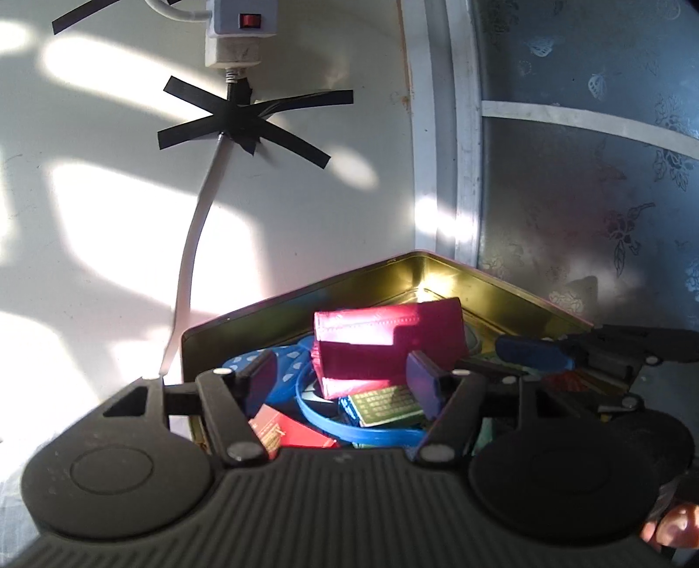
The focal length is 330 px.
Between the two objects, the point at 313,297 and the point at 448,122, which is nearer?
the point at 313,297

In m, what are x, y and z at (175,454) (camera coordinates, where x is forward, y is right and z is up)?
(0.054, -0.034, -0.036)

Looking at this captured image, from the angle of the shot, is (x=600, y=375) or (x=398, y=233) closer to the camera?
(x=600, y=375)

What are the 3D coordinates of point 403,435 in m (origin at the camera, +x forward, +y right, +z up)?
(0.163, 0.035, -0.086)

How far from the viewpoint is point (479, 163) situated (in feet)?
1.337

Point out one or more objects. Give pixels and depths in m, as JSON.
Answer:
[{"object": "tin", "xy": [437, 271], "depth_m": 0.388}]

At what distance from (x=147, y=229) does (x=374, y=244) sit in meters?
0.301

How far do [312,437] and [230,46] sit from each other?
0.322m

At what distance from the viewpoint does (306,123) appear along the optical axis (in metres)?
0.341

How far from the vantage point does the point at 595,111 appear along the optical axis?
24.6 cm

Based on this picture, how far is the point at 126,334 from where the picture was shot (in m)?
0.296

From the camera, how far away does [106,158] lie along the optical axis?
9.10 inches

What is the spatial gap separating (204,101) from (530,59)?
1.255 feet

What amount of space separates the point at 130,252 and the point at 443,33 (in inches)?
18.82

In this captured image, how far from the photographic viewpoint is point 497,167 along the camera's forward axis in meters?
0.396

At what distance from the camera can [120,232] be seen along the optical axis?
263 mm

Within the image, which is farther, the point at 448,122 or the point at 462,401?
the point at 448,122

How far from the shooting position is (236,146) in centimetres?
30.5
